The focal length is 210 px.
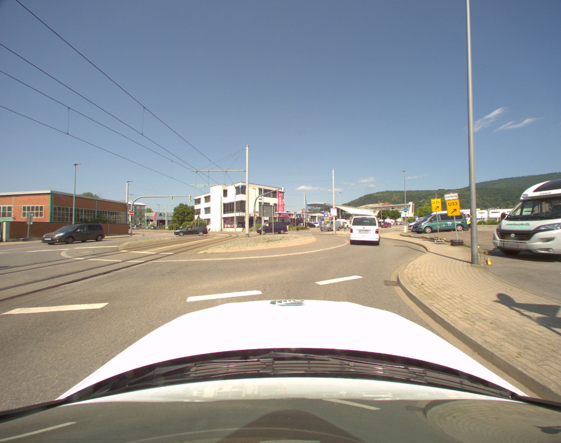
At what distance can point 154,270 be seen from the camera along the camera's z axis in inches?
266

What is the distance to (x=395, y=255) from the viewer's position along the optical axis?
30.6 ft

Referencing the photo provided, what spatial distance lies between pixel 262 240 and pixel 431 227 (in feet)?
57.5

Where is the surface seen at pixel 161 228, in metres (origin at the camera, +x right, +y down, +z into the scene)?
(-44.50, 2.96, 76.16)

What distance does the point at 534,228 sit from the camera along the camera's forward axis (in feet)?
21.9

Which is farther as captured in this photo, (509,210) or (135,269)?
(509,210)

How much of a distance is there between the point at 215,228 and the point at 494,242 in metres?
53.8

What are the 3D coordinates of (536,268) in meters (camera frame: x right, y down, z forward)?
(6.67, 1.26, 5.57)

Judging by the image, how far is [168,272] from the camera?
653cm

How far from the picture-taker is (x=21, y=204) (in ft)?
83.6

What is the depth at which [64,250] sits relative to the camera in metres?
13.6

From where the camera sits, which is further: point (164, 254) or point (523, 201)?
point (164, 254)

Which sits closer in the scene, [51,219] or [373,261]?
[373,261]

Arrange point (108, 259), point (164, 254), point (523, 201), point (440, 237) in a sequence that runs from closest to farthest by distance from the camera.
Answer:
point (523, 201), point (108, 259), point (164, 254), point (440, 237)

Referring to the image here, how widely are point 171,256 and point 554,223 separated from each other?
14.4 m

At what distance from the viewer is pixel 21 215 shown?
25.4 metres

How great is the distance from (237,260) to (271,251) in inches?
98.0

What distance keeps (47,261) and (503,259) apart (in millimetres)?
17793

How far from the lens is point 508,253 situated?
26.3 feet

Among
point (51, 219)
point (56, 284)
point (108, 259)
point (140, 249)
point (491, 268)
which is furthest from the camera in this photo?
point (51, 219)

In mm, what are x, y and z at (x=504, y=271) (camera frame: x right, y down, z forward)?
(5665, 1294, 5395)

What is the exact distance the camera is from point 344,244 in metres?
13.9

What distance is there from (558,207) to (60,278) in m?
16.7
